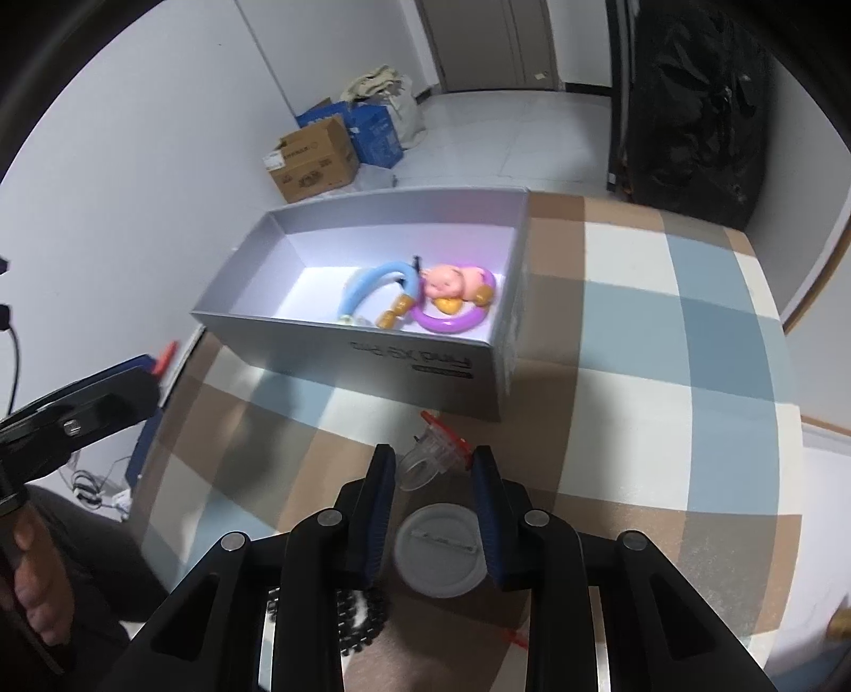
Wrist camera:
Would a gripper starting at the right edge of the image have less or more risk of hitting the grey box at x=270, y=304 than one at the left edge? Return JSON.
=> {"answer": "less"}
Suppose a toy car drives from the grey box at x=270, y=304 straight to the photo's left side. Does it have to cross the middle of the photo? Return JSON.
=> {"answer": "no"}
